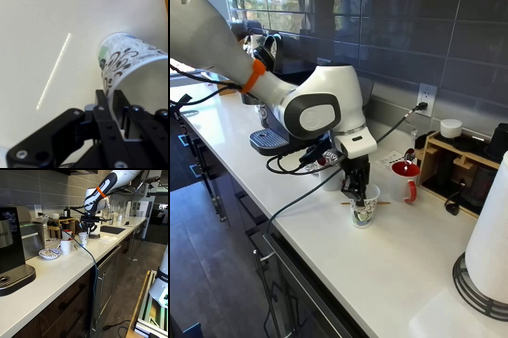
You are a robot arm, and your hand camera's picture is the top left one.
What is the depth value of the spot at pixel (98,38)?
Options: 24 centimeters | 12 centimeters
24 centimeters
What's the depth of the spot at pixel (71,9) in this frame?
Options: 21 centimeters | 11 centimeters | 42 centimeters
21 centimeters
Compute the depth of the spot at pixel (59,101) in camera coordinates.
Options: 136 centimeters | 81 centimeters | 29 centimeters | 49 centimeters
29 centimeters
